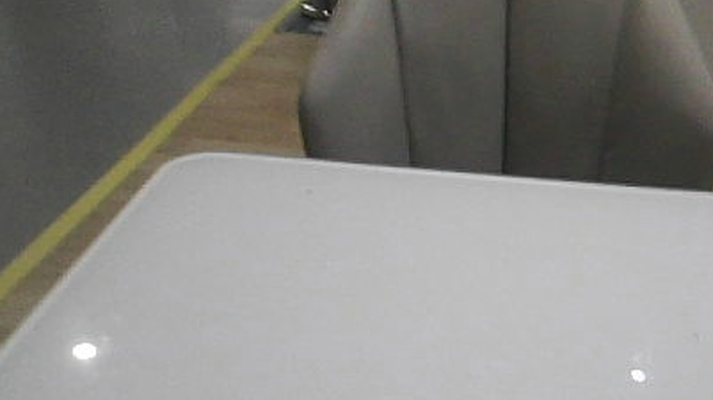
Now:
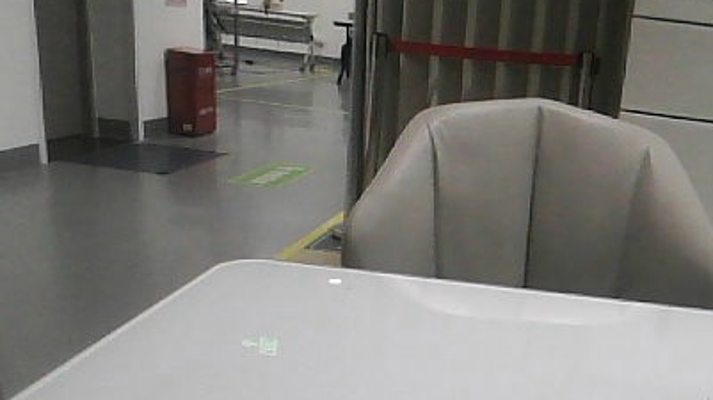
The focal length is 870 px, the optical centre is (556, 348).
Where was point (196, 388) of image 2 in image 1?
[148, 360]
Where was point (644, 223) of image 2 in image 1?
[632, 65]
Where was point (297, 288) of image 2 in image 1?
[251, 193]
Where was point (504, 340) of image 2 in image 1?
[477, 256]
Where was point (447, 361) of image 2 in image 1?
[416, 295]
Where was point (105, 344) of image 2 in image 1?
[47, 299]
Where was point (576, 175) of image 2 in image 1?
[556, 8]
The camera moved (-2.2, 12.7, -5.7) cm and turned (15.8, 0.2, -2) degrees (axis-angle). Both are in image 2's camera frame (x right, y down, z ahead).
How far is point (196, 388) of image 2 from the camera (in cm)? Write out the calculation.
In image 1: (148, 360)
Lens distortion: small
Without the rotation = (148, 360) rotated by (-15.8, -0.2, 2) degrees = (123, 592)
Shift in y = 592 - 388 = 204 px
Pixels from centre = 592 - 348 = 244 px
Depth = (focal length * move down - pixels from centre * move ahead) / shift = (870 * 12.7 - 244 * (-5.7)) / 204 = (11049 - (-1390.8)) / 204 = 12439.8 / 204 = 61.0 cm
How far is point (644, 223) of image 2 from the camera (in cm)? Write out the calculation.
In image 1: (632, 65)
Lens distortion: small
Without the rotation = (632, 65) rotated by (-15.8, -0.2, 2) degrees = (631, 317)
Shift in y = 317 - 223 = 94 px
Pixels from centre = 317 - 348 = -31 px
Depth = (focal length * move down - pixels from centre * move ahead) / shift = (870 * 12.7 - (-31) * (-5.7)) / 94 = (11049 - 176.7) / 94 = 10872.3 / 94 = 115.7 cm
